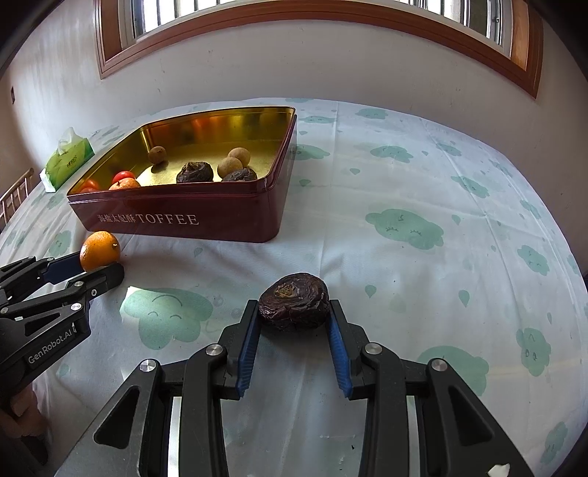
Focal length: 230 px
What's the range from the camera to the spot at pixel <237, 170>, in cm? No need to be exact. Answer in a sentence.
In this image, the depth of the spot at pixel <237, 170> is roughly 19 cm.
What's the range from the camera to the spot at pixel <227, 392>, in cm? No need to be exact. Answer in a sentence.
In this image, the depth of the spot at pixel <227, 392> is roughly 6 cm.
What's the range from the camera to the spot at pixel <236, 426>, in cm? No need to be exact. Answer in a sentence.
In this image, the depth of the spot at pixel <236, 426> is roughly 9 cm.
